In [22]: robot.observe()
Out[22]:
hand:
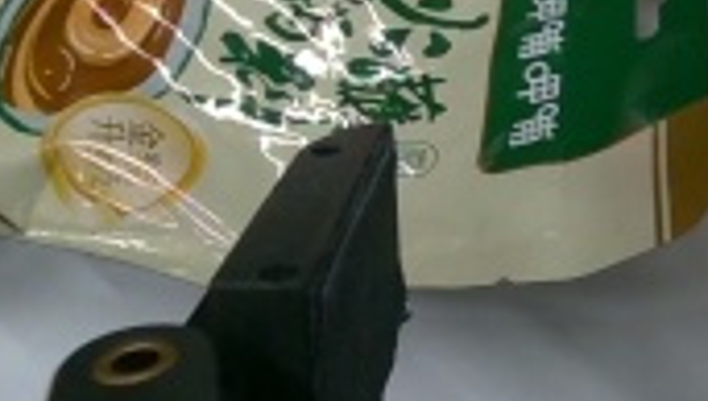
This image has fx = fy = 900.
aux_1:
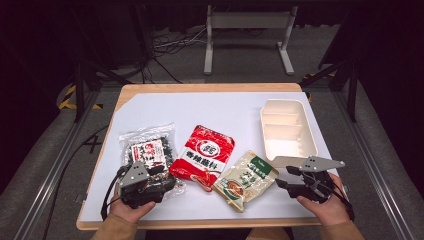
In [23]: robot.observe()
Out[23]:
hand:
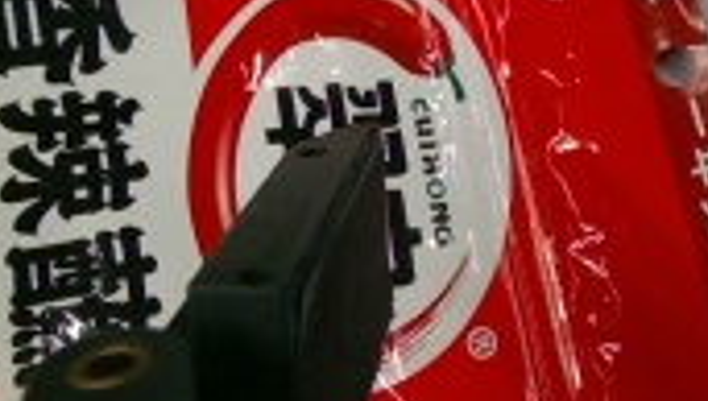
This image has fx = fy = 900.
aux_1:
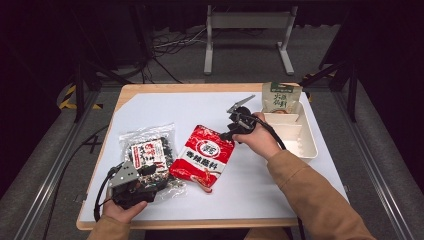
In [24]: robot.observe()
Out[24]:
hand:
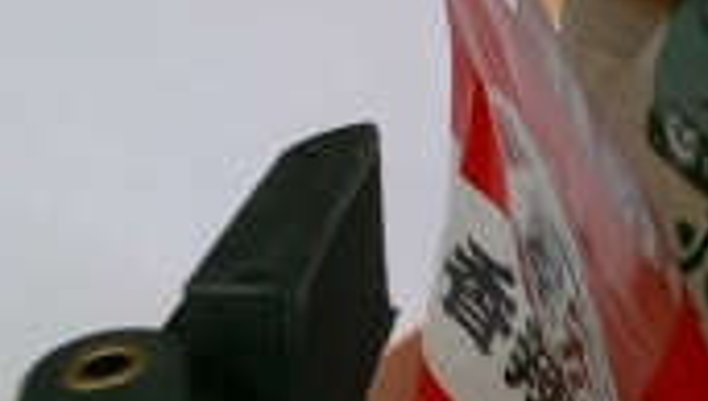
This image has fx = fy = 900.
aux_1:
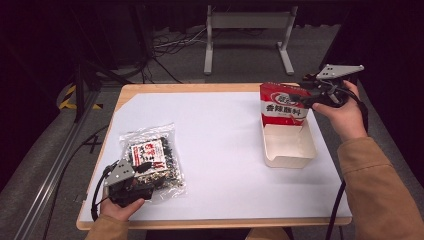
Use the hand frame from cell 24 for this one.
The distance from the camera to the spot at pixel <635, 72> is 20.3 cm.
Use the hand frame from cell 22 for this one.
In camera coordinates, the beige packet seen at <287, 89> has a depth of 19.7 cm.
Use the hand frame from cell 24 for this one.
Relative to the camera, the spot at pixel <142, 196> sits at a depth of 36.4 cm.
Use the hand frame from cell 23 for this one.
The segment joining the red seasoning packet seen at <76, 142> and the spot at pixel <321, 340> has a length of 12.5 cm.
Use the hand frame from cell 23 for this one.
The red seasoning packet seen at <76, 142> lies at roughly 19.1 cm from the camera.
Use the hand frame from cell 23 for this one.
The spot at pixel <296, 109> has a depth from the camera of 18.5 cm.
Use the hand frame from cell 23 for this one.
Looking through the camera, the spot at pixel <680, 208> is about 15.1 cm away.
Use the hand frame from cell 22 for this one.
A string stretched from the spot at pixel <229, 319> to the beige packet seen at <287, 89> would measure 12.9 cm.
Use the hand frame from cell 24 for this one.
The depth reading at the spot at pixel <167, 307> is 33.7 cm.
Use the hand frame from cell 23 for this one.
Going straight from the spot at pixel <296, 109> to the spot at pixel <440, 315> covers 5.2 cm.
